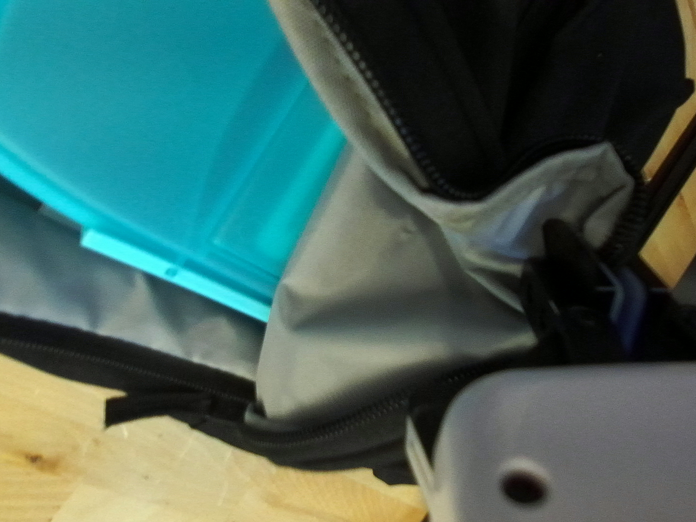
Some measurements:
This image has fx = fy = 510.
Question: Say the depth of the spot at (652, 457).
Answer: 6.5 centimetres

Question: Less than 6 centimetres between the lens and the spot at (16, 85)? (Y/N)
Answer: N

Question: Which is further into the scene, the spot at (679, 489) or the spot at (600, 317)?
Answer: the spot at (600, 317)

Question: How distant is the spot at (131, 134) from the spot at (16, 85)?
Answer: 2.6 centimetres

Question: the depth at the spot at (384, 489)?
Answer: 40.1 centimetres

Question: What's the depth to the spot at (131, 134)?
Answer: 13.9 centimetres

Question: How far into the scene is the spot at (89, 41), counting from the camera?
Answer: 12.9 centimetres

